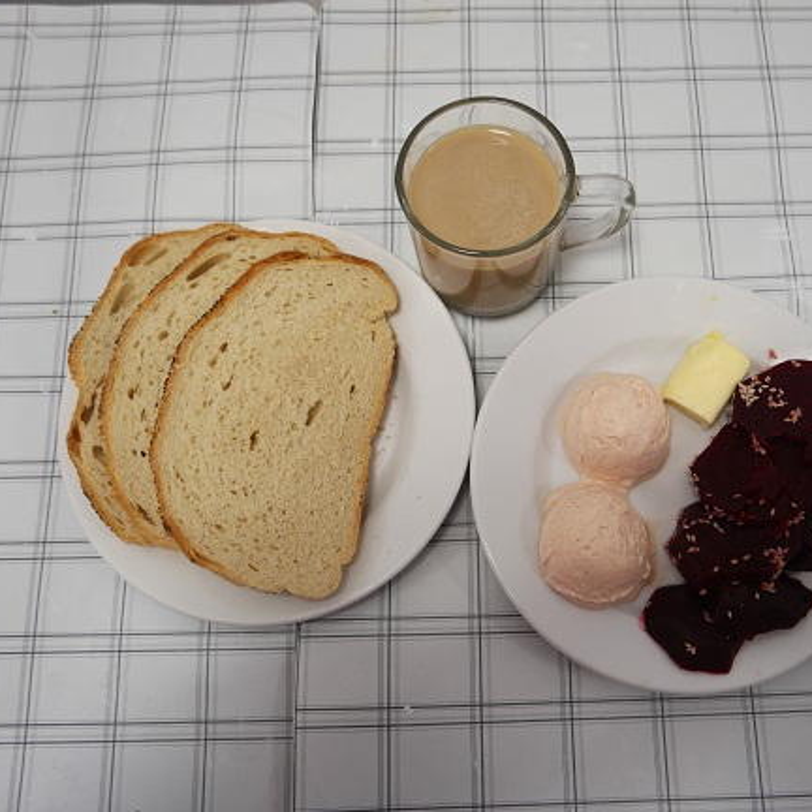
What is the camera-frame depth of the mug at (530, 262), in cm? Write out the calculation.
Edge pixels: (459, 313), (626, 179)
Physical size parallel to the image plane ~ 11.0 cm
Size in the image = sqrt((626 - 459)**2 + (313 - 179)**2) = 214 px
Focal length ~ 810 px
Depth = focal length * physical size / size in the image = 810 * 11.0 / 214 = 41.6 cm
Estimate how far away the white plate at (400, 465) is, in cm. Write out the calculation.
Edge pixels: (58, 421), (474, 421)
Physical size parallel to the image plane ~ 21.9 cm
Size in the image = 474 - 58 = 416 px
Depth = focal length * physical size / size in the image = 810 * 21.9 / 416 = 42.6 cm
